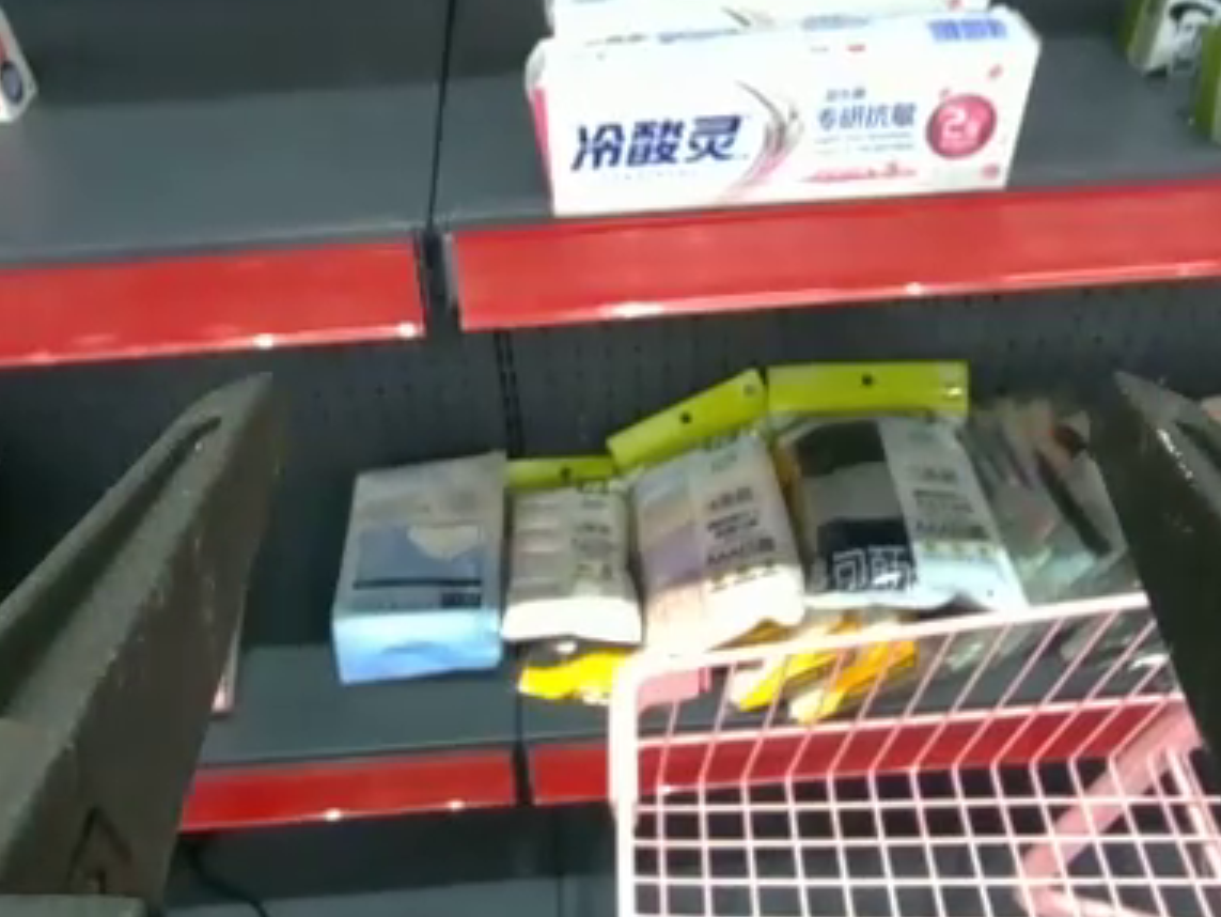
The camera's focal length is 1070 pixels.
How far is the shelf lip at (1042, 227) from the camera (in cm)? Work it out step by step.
True size ≈ 4.0 cm
Edge pixels: (1040, 189), (1046, 285)
Apparent size = √((1046 − 1040)² + (285 − 189)²) = 96 px
Depth = focal length × true size ÷ apparent size = 1070 × 4.0 ÷ 96 = 44.6 cm
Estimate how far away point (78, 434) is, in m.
0.906
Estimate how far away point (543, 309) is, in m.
0.435
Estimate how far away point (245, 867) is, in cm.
107.1
